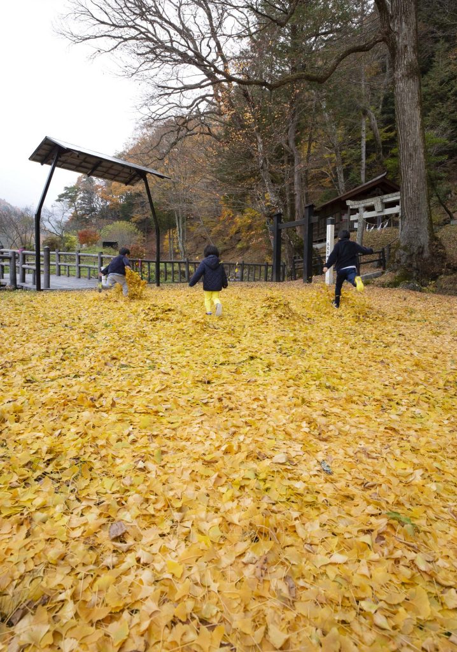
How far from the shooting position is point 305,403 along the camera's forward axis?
11.2ft

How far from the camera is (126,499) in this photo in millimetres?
2098

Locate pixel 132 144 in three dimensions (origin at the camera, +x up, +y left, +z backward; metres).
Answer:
(14.12, 7.52, -27.95)

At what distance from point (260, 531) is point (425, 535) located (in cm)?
85

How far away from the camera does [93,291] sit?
11.4m

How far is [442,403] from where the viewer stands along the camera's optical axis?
3.40 metres

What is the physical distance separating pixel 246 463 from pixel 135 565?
968 mm

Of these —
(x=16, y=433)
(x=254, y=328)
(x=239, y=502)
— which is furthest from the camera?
(x=254, y=328)

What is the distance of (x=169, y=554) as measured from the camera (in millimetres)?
1725

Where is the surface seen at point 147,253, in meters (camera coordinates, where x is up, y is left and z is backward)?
(7.13, 7.94, -35.38)

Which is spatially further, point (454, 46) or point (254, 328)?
point (454, 46)

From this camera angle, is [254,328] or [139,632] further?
[254,328]

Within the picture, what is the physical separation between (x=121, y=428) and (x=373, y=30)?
581 inches

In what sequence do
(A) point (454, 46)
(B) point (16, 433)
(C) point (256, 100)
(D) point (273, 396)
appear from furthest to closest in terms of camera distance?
1. (A) point (454, 46)
2. (C) point (256, 100)
3. (D) point (273, 396)
4. (B) point (16, 433)

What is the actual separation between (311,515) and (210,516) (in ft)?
1.84

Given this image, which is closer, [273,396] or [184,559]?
[184,559]

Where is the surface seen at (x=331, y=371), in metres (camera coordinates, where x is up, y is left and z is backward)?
(-0.54, -1.22, -4.24)

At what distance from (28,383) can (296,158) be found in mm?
18408

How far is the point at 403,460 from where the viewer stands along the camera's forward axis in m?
2.49

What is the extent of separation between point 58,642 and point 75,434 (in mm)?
1518

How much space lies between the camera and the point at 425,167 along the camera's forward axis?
1035cm

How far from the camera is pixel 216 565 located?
1.68 meters

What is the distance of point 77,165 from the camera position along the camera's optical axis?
11.4 meters
